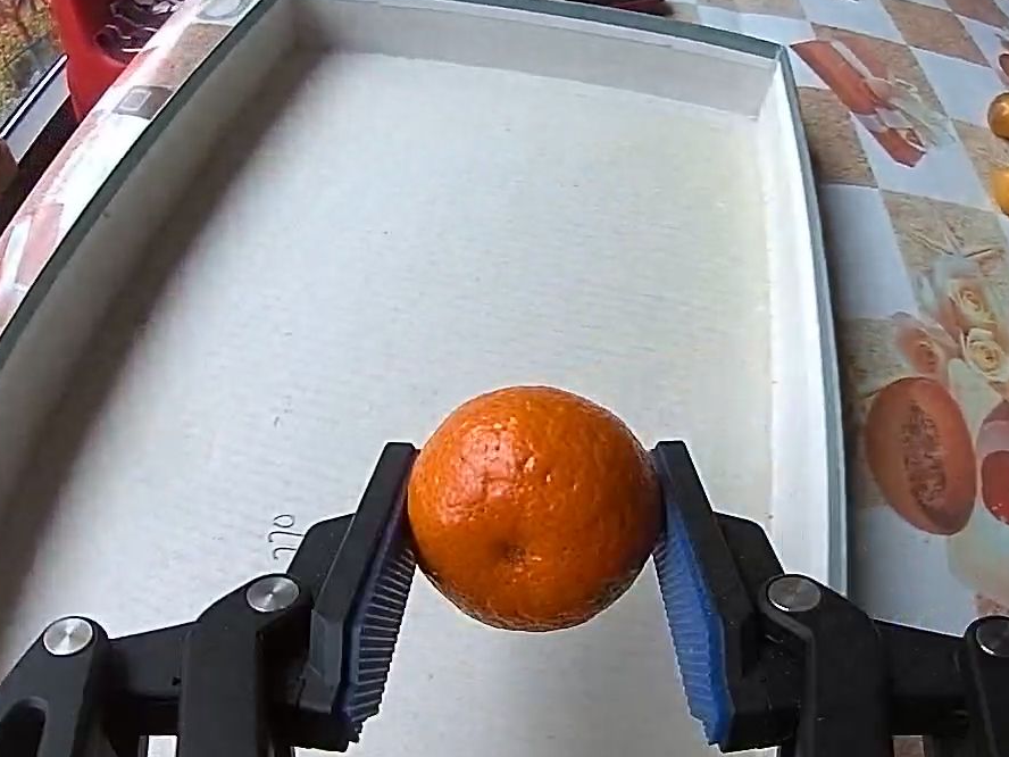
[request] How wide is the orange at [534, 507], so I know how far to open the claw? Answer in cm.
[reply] roughly 3.7 centimetres
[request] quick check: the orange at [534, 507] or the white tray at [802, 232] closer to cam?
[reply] the orange
